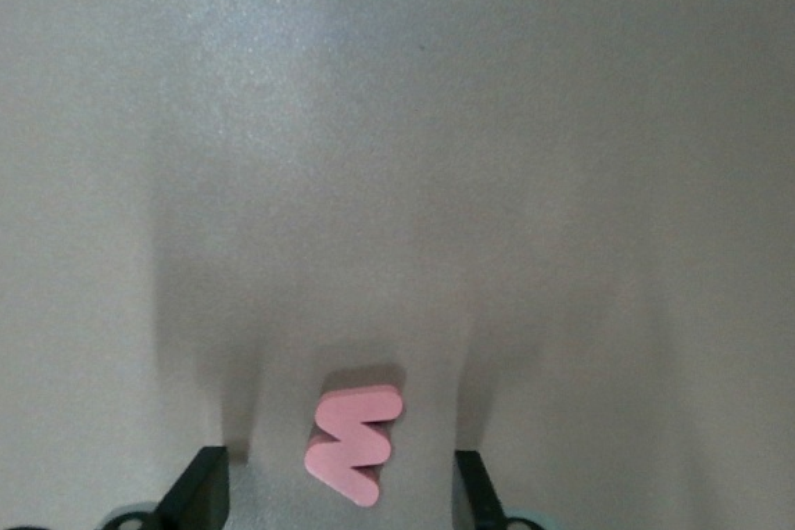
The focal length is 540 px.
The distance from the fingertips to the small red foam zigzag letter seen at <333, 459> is 0.6 in.
